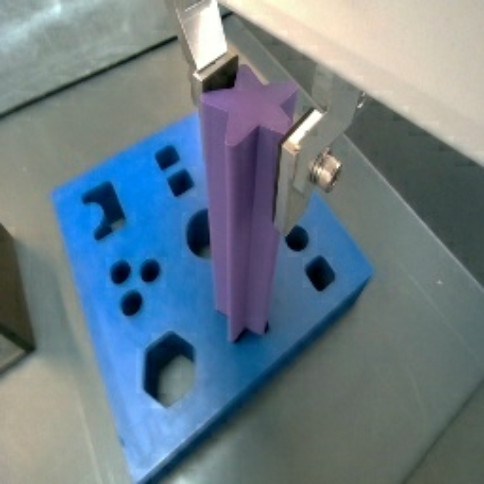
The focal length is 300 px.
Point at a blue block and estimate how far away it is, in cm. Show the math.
Pixel: (137, 207)
Endpoints: (81, 174), (264, 381)
Apparent size = √((264 − 81)² + (381 − 174)²) = 276 px
Physical size ≈ 24.0 cm
Distance from the camera = focal length × physical size / apparent size = 300 × 24.0 / 276 = 26.1 cm
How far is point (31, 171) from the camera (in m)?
0.378
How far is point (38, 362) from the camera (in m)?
0.278
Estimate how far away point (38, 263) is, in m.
0.322
